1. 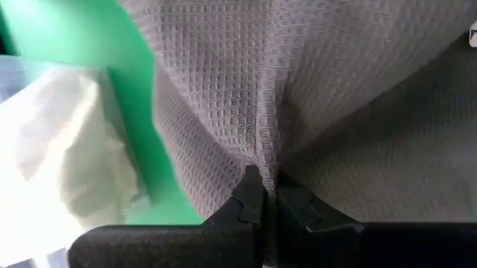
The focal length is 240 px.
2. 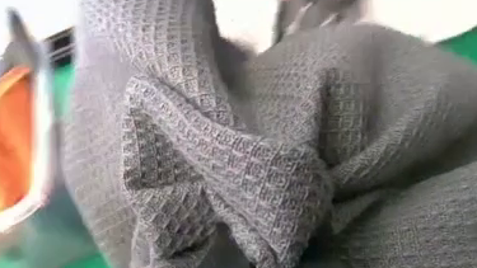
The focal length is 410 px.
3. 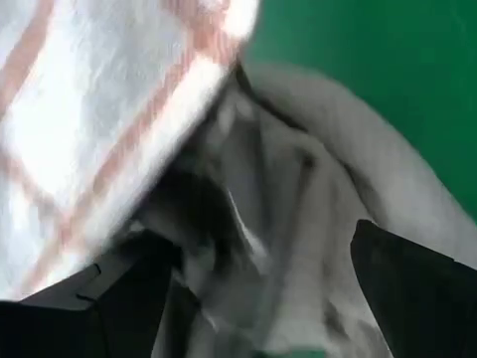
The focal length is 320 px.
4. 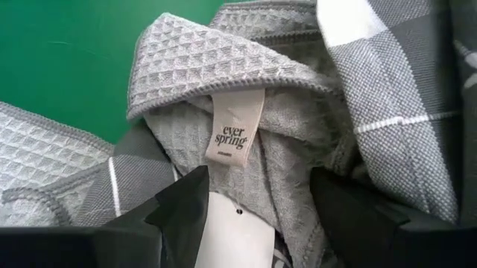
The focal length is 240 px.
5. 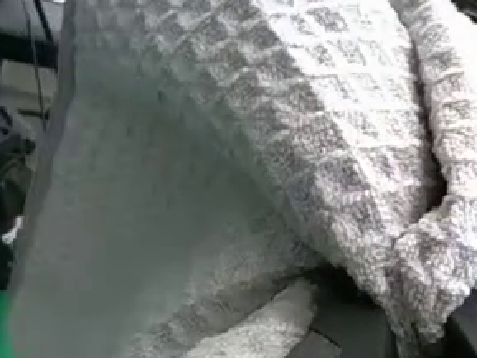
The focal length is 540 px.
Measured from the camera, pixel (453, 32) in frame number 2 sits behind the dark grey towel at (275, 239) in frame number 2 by 46.5 centimeters.
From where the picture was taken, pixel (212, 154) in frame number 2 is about 9.5 centimeters away.
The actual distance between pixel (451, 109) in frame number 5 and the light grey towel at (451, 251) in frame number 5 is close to 2.6 centimeters.
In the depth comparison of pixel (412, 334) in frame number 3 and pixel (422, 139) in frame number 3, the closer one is pixel (412, 334) in frame number 3.
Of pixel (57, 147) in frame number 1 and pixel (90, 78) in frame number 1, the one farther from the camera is pixel (90, 78) in frame number 1.
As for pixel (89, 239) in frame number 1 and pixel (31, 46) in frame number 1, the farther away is pixel (31, 46) in frame number 1.
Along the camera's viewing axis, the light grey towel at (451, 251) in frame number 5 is 7.8 centimeters out.
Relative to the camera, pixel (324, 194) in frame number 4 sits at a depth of 9.5 centimeters.
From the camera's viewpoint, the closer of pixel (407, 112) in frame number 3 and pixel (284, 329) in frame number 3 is pixel (284, 329) in frame number 3.
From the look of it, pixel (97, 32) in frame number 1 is 30.8 centimeters from the camera.
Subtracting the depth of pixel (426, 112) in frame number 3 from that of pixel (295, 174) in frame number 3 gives -2.8 centimeters.
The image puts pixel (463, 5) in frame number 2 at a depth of 57.1 centimeters.
